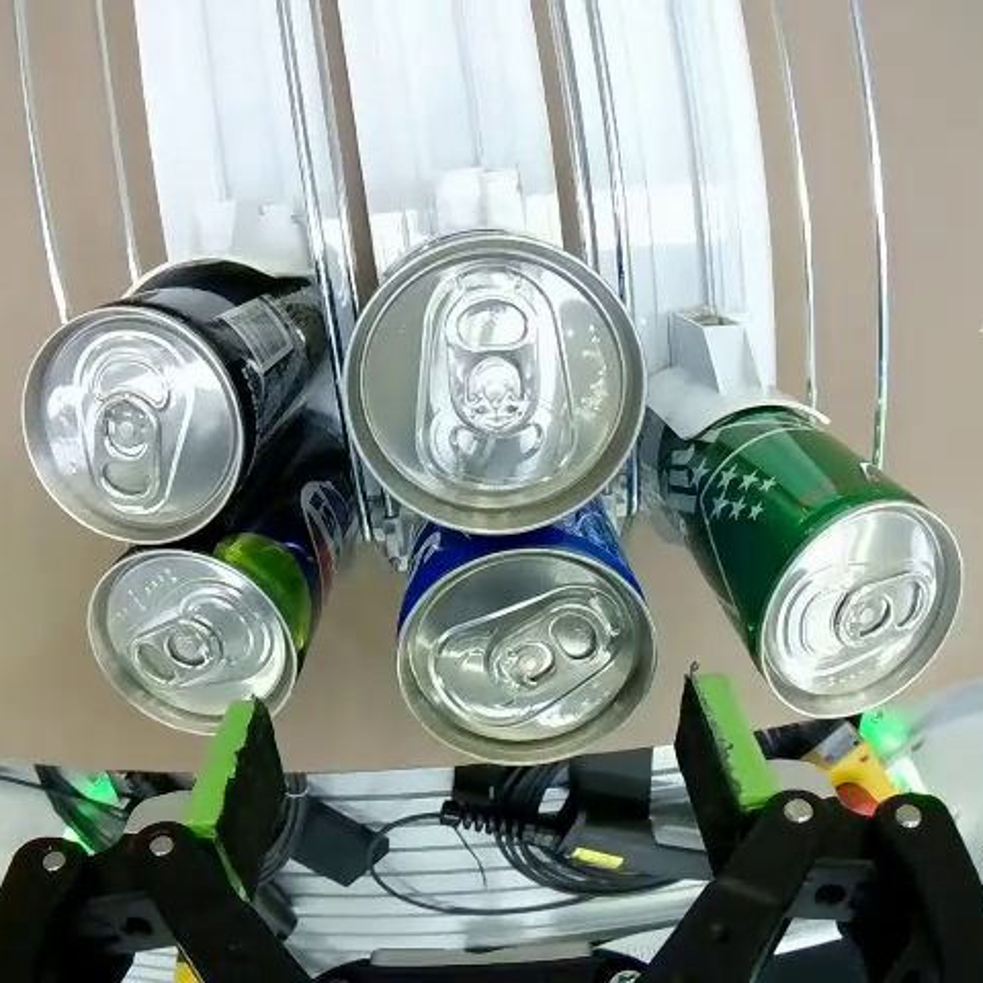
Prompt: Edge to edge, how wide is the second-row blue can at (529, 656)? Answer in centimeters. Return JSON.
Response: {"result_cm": 5.0}

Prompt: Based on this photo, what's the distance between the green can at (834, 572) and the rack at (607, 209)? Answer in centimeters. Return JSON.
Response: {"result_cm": 15.3}

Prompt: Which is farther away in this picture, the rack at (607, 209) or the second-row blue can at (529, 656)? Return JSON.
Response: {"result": "rack"}

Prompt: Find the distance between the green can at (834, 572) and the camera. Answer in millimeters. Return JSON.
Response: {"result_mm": 132}

